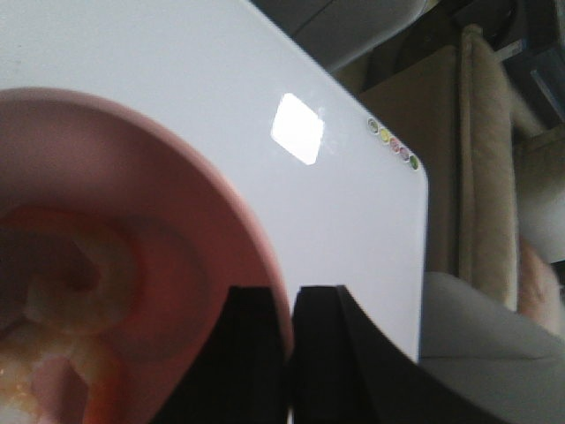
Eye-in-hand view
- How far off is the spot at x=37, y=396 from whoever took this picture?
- 15.7cm
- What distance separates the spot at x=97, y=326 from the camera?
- 16.8cm
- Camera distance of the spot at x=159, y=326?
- 16.8cm
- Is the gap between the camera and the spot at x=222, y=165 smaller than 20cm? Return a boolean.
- False
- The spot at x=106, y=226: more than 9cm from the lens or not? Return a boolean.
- True
